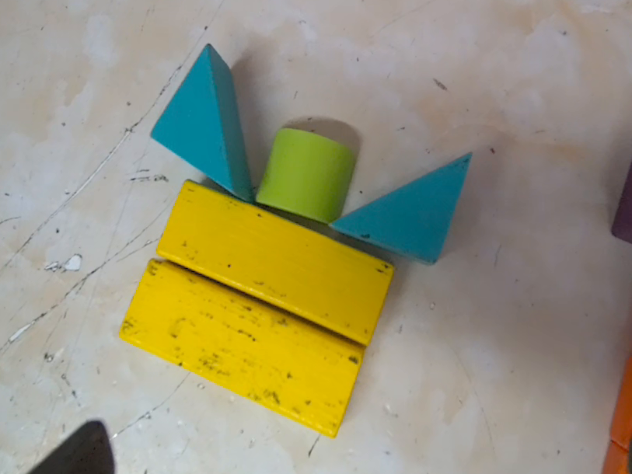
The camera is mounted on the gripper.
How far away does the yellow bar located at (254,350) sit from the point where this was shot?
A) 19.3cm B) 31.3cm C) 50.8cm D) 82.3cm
A
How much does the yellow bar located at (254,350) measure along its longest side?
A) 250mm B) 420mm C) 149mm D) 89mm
D
